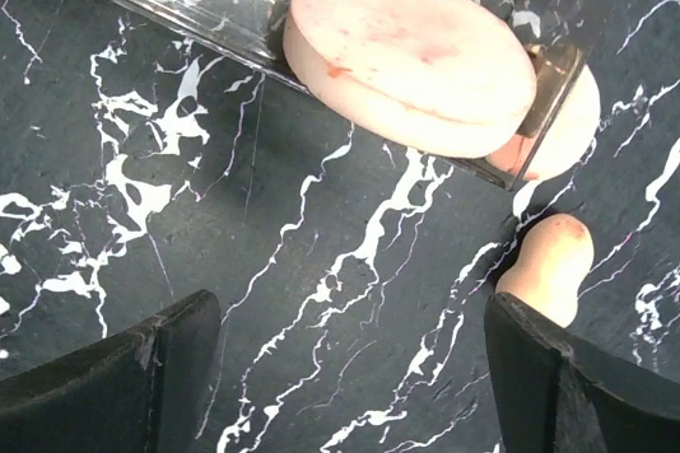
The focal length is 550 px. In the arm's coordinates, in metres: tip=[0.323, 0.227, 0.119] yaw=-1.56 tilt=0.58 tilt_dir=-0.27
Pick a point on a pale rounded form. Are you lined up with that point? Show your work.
Pale rounded form: pixel (405, 56)
Going straight down, the gripper lands at: (314, 204)
Error right in the picture: about 0.026 m
Error up in the picture: about 0.063 m
Picture right, in the arm's axes = (cos(yaw), sin(yaw)) = (cos(-1.56), sin(-1.56)) = (0.011, -1.000)
Picture up, in the arm's axes = (-sin(yaw), cos(yaw)) = (1.000, 0.011)
Move = error right * picture right + error up * picture up = 0.026 * (0.011, -1.000) + 0.063 * (1.000, 0.011) = (0.063, -0.025) m
Target = tip + move = (0.323, 0.227) + (0.063, -0.025) = (0.386, 0.202) m
Distance to move = sqrt(0.063^2 + (-0.025)^2) = 0.068 m
Lined up (within 0.02 m)? 0.068 >= 0.02, so no
